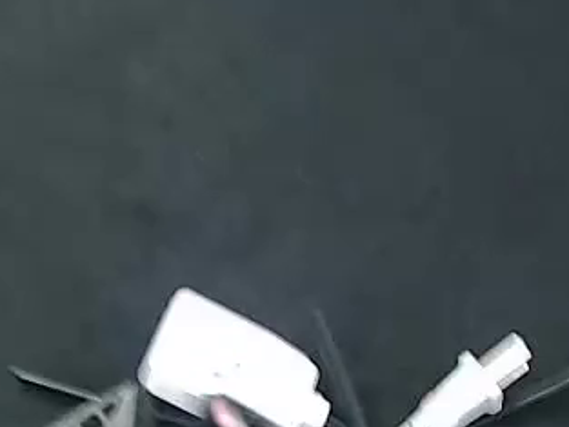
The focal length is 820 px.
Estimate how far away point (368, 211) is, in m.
0.29
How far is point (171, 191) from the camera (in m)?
0.30
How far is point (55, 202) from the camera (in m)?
0.30
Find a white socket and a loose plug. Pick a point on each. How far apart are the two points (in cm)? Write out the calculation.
White socket: pixel (226, 360), depth ~ 25.4 cm
Loose plug: pixel (455, 382), depth ~ 25.8 cm
Difference across the image ~ 7.2 cm
Depth difference = 25.8 - 25.4 = 0.4 cm
Total distance = sqrt(difference across the image**2 + depth difference**2) = sqrt(7.2**2 + 0.4**2) = 7.2 cm
